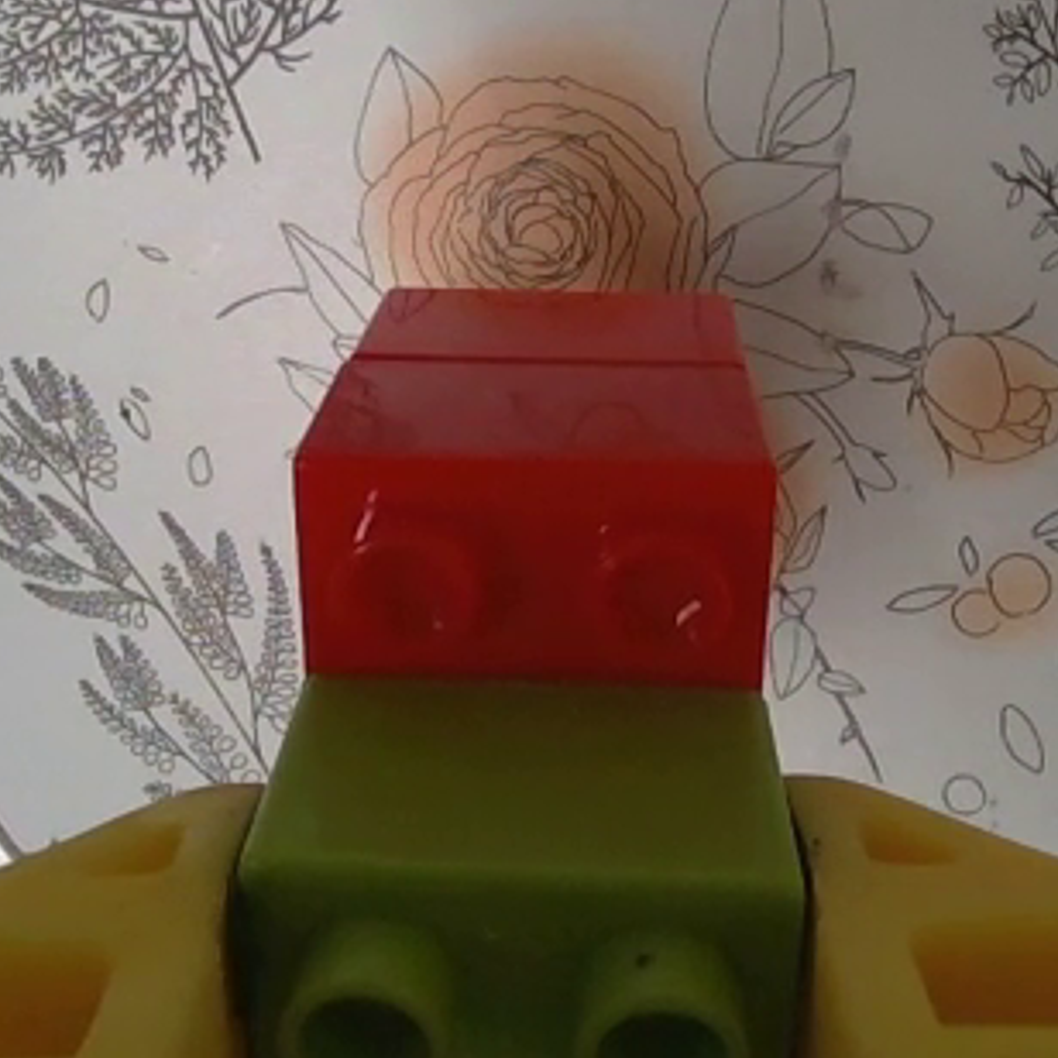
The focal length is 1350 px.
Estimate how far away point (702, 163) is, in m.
0.156
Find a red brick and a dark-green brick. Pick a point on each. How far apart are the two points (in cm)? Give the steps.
Red brick: pixel (530, 516), depth ≈ 9.1 cm
Dark-green brick: pixel (523, 839), depth ≈ 7.9 cm
Gap in the image plane ≈ 1.7 cm
Depth gap = 9.1 − 7.9 = 1.2 cm
Total distance = √(gap in the image plane² + depth gap²) = √(1.7² + 1.2²) = 2.1 cm
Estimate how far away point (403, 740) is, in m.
0.087
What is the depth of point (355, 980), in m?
0.074
